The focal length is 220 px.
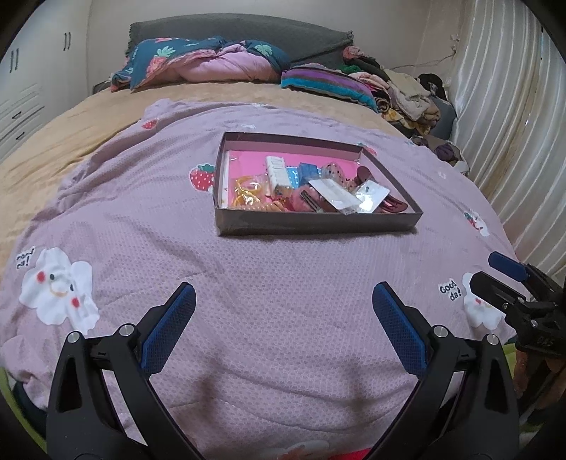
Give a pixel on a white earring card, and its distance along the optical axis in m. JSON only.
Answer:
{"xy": [371, 194], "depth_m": 0.298}

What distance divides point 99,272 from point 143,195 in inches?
5.29

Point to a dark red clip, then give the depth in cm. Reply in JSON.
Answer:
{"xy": [392, 205], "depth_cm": 28.6}

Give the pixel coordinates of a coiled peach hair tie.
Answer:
(274,207)

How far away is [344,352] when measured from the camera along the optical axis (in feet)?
0.540

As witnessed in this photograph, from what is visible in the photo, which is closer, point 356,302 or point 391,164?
point 356,302

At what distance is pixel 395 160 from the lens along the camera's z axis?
52.0 cm

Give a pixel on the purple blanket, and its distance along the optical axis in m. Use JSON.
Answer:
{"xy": [283, 269], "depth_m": 0.224}

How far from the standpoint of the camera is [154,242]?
0.211 metres

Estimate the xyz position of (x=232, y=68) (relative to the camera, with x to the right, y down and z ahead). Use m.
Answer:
(-0.292, -0.913, 1.002)

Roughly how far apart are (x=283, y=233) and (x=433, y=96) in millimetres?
2280

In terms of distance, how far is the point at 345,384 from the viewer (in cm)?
14.3

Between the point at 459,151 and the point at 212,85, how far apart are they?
1.860 meters

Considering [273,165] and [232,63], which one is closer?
[273,165]

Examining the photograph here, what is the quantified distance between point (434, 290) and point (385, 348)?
125 mm

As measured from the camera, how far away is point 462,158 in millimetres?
1234

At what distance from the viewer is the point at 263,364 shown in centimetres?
14.9

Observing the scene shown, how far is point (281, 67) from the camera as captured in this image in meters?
1.096

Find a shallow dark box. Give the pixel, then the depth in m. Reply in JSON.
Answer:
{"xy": [315, 224], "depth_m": 0.256}

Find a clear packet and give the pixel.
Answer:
[334, 194]

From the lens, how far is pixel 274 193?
10.83 inches

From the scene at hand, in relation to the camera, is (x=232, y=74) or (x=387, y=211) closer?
(x=387, y=211)

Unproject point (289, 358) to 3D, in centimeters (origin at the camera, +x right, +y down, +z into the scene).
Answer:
(0.5, 10.9, 15.6)
